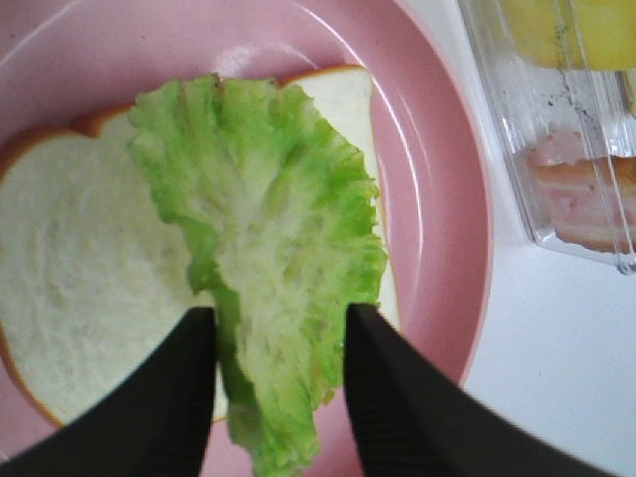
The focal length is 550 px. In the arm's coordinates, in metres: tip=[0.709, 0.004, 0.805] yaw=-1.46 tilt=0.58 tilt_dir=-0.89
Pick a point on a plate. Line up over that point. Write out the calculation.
Plate: pixel (37, 41)
Where the gripper would land: (200, 298)
Gap right in the picture ~ -0.040 m
Gap up in the picture ~ 0.072 m
Picture right, in the arm's axes = (cos(yaw), sin(yaw)) = (cos(-1.46), sin(-1.46)) = (0.111, -0.994)
Picture up, in the arm's axes = (-sin(yaw), cos(yaw)) = (0.994, 0.111)
Move = gap right * picture right + gap up * picture up = -0.040 * (0.111, -0.994) + 0.072 * (0.994, 0.111) = (0.067, 0.048) m
New position = tip + move = (0.709, 0.004) + (0.067, 0.048) = (0.776, 0.052) m
Distance to move = sqrt(0.067**2 + 0.048**2) = 0.082 m
Lined up before moving (within 0.02 m)? 0.082 >= 0.02, so no
